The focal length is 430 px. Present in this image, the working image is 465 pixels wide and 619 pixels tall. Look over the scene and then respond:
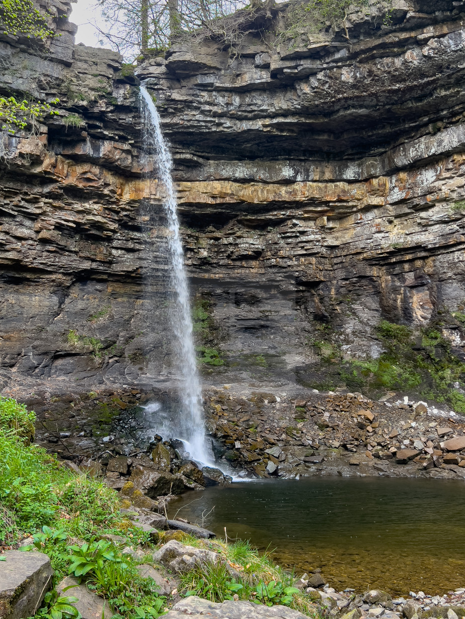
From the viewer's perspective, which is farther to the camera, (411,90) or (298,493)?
(411,90)

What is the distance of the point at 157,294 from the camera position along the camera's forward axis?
20087 mm

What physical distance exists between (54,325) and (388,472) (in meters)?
13.4

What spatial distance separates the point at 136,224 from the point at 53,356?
22.2 feet

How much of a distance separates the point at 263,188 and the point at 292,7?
7175 millimetres

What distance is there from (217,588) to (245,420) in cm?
1161

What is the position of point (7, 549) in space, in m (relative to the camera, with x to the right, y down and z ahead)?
(-1.78, 1.90, 3.38)

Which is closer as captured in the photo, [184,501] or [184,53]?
[184,501]

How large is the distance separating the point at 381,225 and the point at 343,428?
9242mm

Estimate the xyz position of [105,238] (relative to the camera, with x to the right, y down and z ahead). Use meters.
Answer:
(-5.52, -3.08, 19.01)

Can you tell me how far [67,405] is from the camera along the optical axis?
14.3 m

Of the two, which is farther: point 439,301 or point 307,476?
point 439,301

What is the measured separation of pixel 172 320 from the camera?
787 inches

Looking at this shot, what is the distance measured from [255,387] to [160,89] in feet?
41.8

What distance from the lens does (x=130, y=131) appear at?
1835 cm

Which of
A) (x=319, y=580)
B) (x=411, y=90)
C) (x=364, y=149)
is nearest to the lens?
(x=319, y=580)

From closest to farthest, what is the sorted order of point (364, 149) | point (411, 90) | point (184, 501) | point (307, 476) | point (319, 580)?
point (319, 580), point (184, 501), point (307, 476), point (411, 90), point (364, 149)

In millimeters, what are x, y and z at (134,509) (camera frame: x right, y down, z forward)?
(-1447, 2968, 6344)

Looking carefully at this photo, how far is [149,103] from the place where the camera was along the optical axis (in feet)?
59.2

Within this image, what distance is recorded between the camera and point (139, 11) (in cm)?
2061

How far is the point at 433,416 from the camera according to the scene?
1465cm

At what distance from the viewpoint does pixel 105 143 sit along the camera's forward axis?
18.1 metres

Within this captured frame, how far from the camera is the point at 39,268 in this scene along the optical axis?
17376mm
